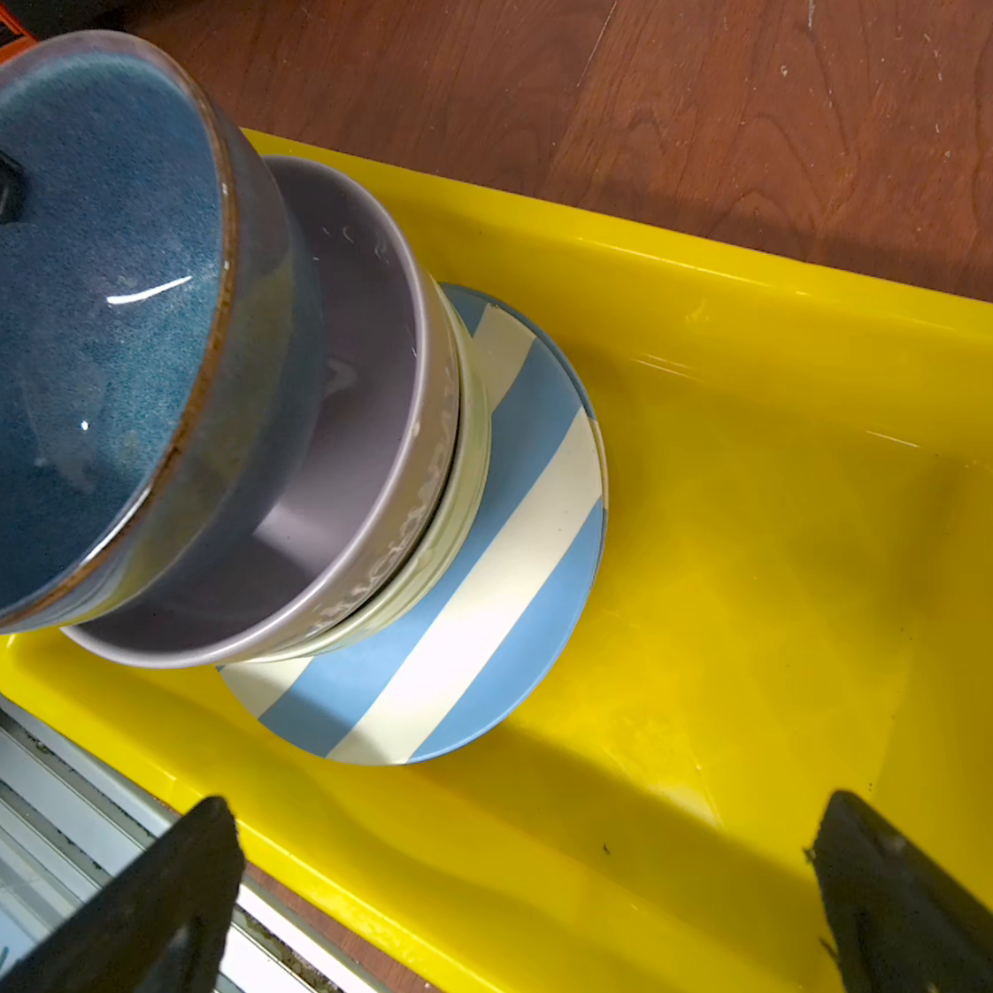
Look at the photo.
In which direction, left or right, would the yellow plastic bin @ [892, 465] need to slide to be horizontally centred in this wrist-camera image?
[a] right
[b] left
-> b
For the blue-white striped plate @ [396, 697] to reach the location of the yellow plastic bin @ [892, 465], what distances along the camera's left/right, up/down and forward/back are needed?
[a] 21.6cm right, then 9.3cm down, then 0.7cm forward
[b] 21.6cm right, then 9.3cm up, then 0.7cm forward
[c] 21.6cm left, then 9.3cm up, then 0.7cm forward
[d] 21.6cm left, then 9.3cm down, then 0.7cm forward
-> b
